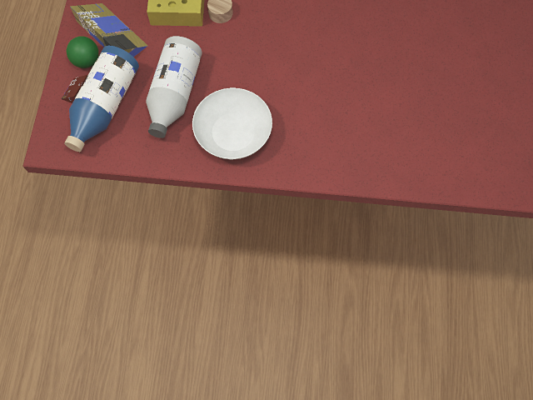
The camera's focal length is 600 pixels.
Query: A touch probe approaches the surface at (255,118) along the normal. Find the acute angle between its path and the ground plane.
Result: Approximately 53°
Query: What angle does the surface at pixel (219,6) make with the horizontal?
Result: Approximately 0°
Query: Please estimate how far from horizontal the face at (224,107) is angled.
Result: Approximately 39°
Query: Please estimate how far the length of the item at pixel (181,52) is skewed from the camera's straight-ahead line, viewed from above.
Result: Approximately 12°
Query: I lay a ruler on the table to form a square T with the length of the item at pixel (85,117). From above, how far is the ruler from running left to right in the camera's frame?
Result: Approximately 20°
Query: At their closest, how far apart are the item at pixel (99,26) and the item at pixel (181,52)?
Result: Approximately 5 centimeters
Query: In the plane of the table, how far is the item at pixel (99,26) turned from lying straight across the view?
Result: Approximately 46°
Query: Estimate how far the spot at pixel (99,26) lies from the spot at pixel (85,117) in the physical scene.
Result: Approximately 21 centimeters
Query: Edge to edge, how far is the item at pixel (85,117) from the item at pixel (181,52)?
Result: Approximately 4 centimeters
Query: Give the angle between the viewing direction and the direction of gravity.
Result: Approximately 21°
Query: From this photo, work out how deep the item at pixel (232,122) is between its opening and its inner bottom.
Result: Approximately 3 centimeters
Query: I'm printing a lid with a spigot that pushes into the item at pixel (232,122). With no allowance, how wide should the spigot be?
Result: Approximately 13 centimeters
